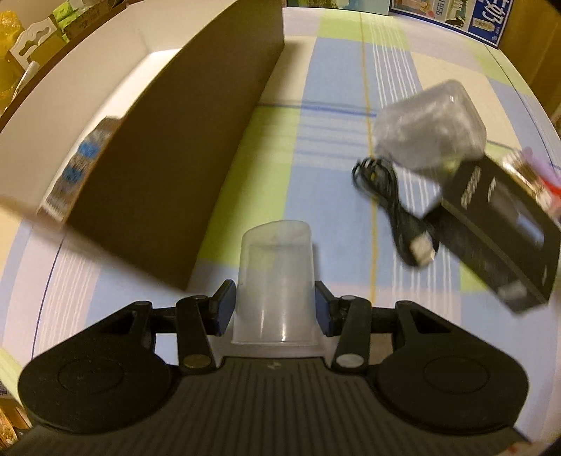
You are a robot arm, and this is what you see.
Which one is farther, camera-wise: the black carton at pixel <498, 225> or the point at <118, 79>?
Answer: point at <118, 79>
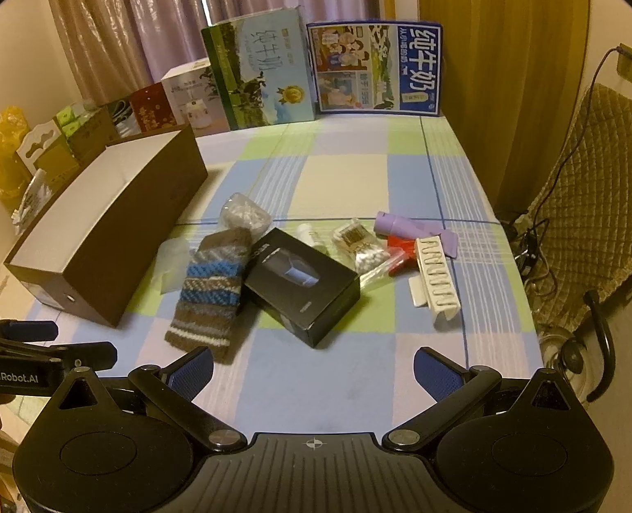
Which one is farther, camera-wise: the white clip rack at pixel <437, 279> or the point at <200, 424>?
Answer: white clip rack at pixel <437, 279>
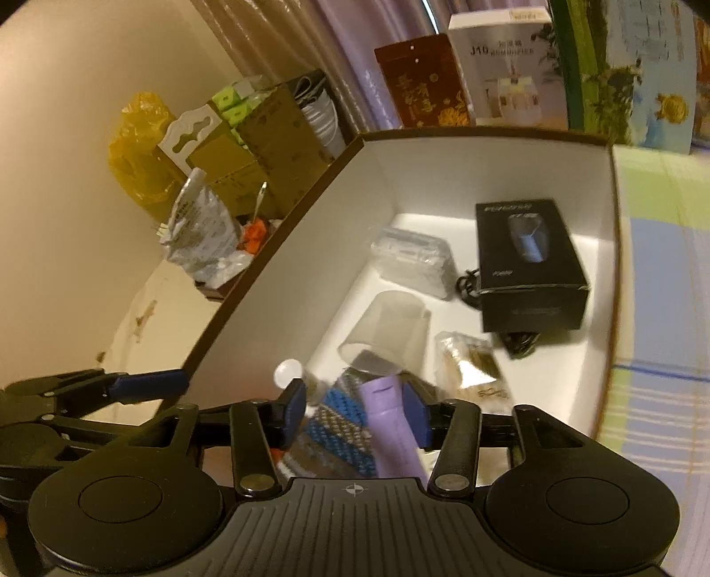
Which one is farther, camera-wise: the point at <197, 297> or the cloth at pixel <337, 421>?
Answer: point at <197, 297>
